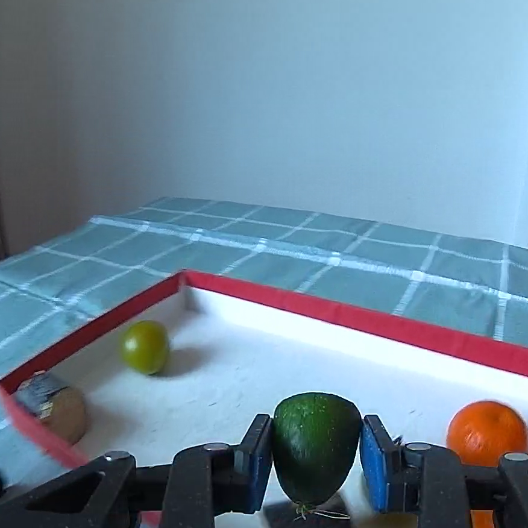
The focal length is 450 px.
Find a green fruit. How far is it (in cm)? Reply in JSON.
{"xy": [315, 426], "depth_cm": 12.7}
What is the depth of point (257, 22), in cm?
71.0
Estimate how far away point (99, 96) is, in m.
0.808
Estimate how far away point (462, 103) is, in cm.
72.5
